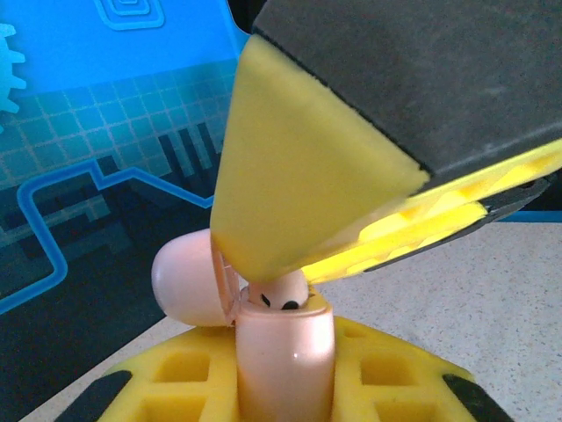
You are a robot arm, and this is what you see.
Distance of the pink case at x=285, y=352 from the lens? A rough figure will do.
approx. 6 centimetres
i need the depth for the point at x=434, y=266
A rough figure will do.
approx. 49 centimetres
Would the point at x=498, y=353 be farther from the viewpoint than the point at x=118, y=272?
no
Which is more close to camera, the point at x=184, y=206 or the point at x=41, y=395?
the point at x=41, y=395
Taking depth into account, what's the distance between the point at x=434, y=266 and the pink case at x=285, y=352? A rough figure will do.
approx. 49 centimetres
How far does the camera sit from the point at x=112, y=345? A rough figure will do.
approx. 54 centimetres
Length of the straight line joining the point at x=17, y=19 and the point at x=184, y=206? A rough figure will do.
approx. 36 centimetres
